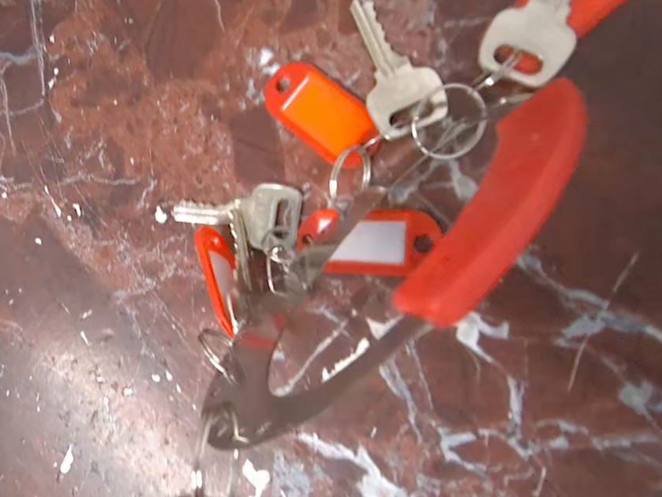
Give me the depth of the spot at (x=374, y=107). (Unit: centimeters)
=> 21 centimeters
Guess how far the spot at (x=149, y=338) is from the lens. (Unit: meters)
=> 0.22 meters
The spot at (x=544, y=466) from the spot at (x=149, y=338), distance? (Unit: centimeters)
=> 14 centimeters
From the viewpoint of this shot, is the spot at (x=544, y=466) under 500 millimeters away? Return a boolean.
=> True
